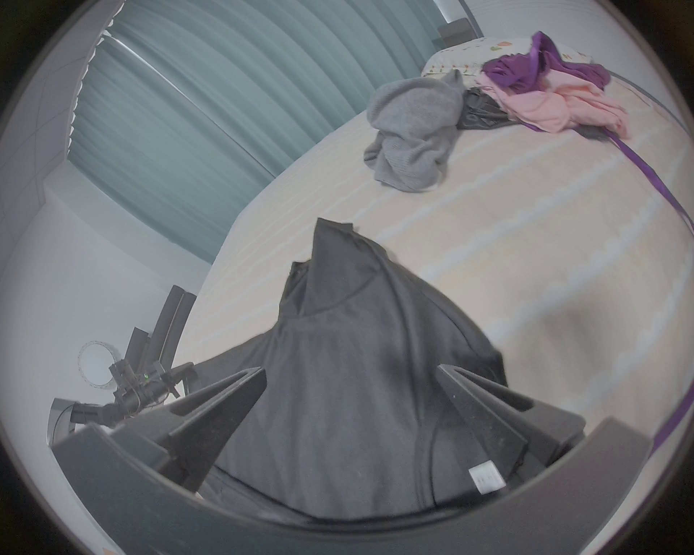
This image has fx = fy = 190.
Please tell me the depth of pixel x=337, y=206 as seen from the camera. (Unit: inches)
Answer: 13.8 inches
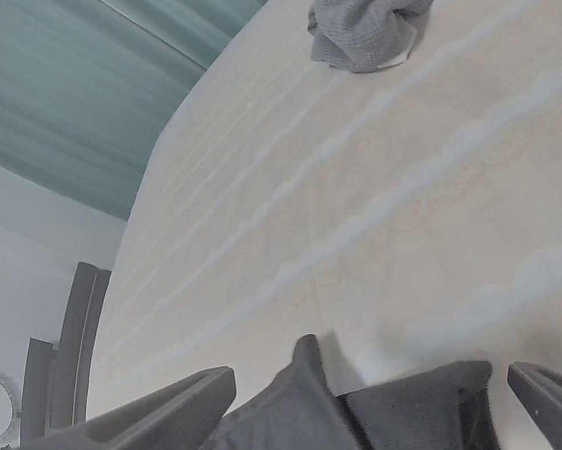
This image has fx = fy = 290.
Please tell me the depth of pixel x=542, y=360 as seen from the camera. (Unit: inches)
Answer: 2.7 inches
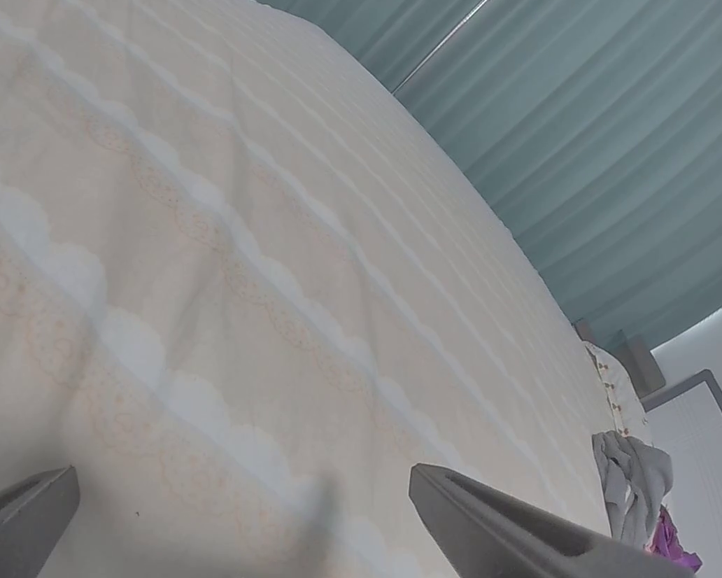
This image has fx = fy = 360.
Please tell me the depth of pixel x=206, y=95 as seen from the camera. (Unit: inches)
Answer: 8.3 inches
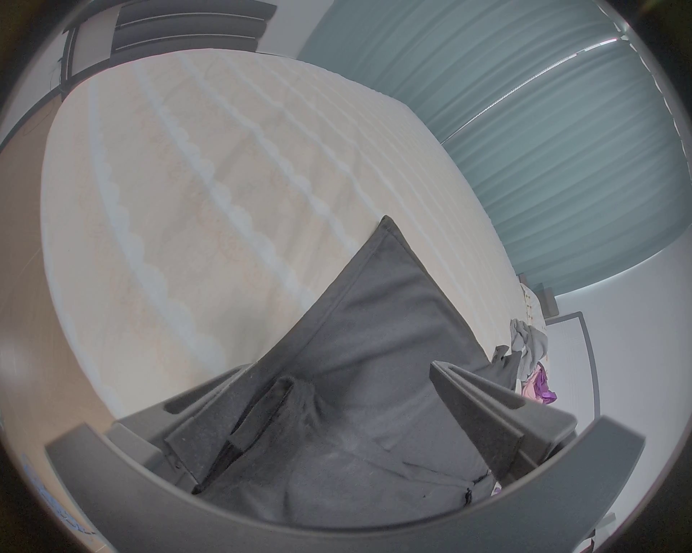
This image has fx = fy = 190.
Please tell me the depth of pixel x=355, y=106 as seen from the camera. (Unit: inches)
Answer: 14.0 inches
